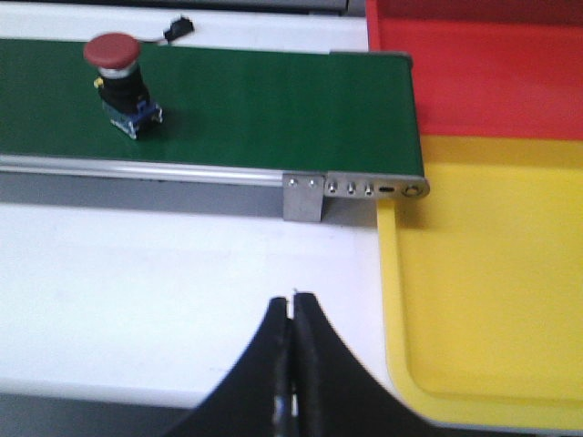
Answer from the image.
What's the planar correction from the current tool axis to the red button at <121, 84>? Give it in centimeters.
12.8 cm left, then 4.0 cm up.

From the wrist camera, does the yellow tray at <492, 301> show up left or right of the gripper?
Right.

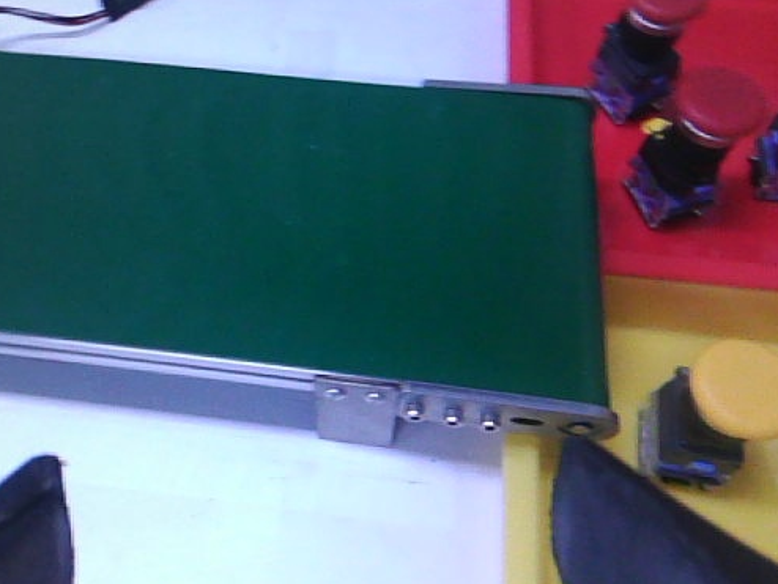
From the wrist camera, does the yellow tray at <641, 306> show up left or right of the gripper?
Right.

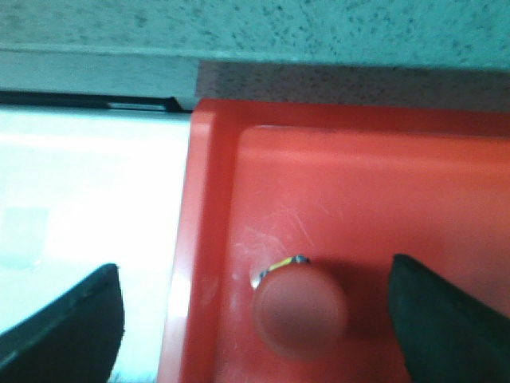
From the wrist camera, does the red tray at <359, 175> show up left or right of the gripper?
Right.

